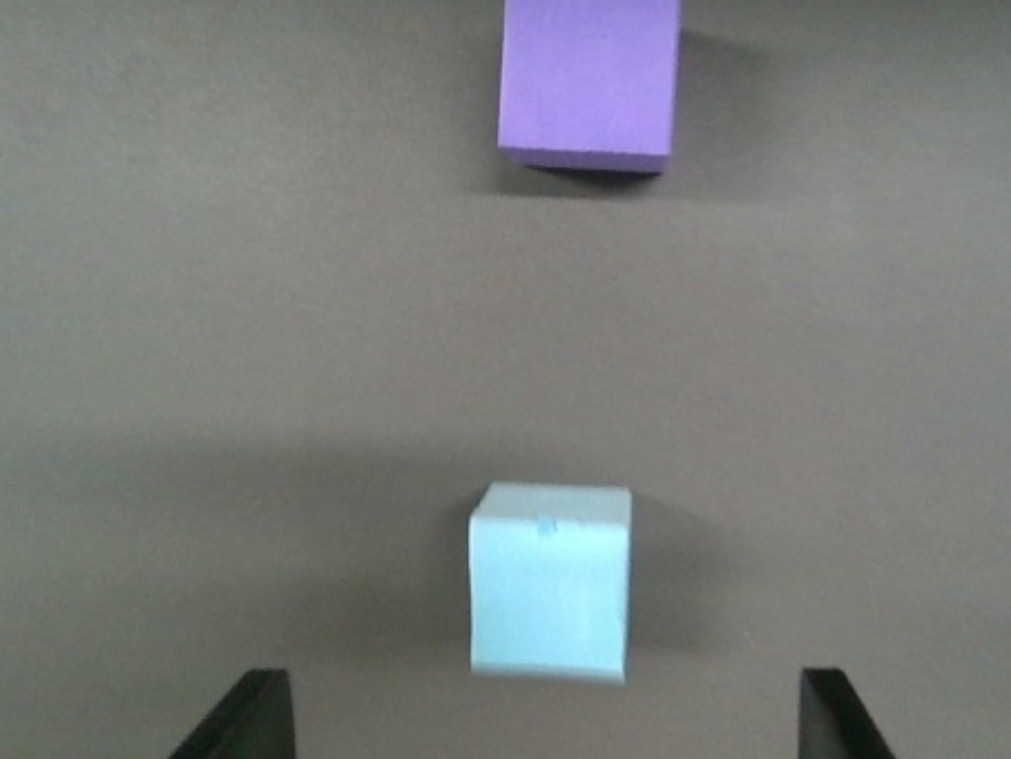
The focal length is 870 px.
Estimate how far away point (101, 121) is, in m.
0.375
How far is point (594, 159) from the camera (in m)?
0.327
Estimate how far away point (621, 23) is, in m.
0.300
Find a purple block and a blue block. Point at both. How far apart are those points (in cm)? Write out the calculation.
Purple block: at (588, 68), depth ≈ 30.2 cm
Blue block: at (552, 581), depth ≈ 32.2 cm
Difference in the image plane ≈ 18.5 cm
Depth difference = 32.2 - 30.2 = 2.0 cm
Straight-line distance = √(difference in the image plane² + depth difference²) = √(18.5² + 2.0²) = 18.6 cm
